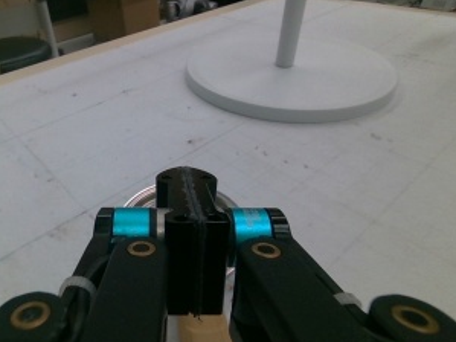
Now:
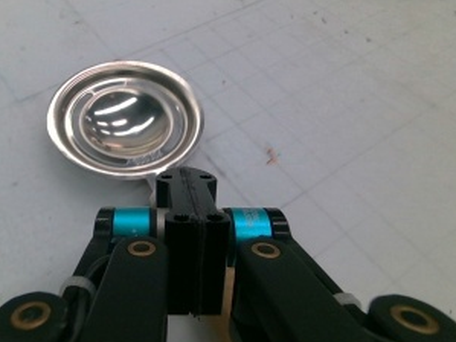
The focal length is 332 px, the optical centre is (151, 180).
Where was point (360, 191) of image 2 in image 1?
hidden
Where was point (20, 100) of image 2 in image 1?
out of view
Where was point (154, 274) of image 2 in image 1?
on the gripper
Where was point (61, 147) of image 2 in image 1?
hidden
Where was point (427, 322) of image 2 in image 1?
on the gripper
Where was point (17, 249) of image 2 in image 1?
out of view
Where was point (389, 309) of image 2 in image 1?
on the gripper
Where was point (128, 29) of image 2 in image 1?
[95, 181]
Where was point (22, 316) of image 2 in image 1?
on the gripper
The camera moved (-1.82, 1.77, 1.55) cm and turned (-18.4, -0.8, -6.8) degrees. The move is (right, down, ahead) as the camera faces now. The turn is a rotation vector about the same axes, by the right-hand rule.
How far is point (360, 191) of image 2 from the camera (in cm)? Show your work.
Same point in image 1: hidden, so can't triangulate
Depth ~ 15.1 cm
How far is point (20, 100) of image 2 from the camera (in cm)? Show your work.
Same point in image 1: out of view, so can't triangulate
Depth ~ 18.1 cm
